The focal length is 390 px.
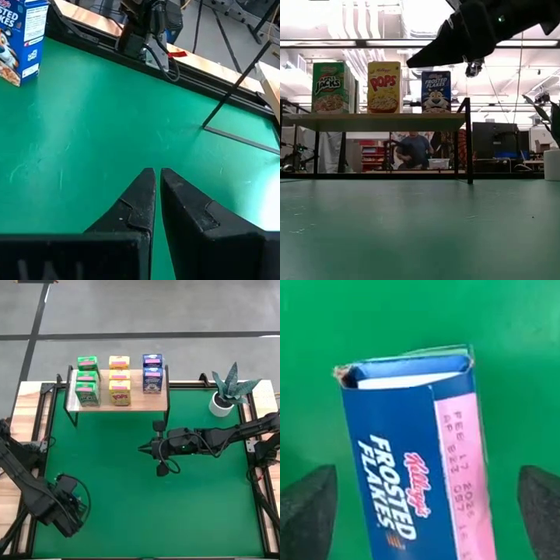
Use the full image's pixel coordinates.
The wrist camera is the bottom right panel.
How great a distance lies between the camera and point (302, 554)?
0.257ft

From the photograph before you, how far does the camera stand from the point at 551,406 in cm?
23.1

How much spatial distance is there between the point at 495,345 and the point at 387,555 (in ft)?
0.47

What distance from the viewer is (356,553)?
0.27 meters

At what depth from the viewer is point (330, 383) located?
23.9cm

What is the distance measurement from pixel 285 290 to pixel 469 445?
172mm

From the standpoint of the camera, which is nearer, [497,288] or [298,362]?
[497,288]

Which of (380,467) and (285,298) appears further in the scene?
(285,298)

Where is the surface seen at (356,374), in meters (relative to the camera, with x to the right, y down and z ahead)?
(-0.019, -0.014, 0.113)

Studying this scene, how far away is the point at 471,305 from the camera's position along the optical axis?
8.65 inches

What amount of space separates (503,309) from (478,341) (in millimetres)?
22

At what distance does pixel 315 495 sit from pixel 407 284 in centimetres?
16.7

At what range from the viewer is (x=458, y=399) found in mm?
107

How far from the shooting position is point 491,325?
222 mm

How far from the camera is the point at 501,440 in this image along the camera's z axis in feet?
0.78

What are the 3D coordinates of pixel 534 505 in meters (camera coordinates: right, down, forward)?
(0.028, 0.021, 0.098)

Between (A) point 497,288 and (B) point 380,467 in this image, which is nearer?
(B) point 380,467
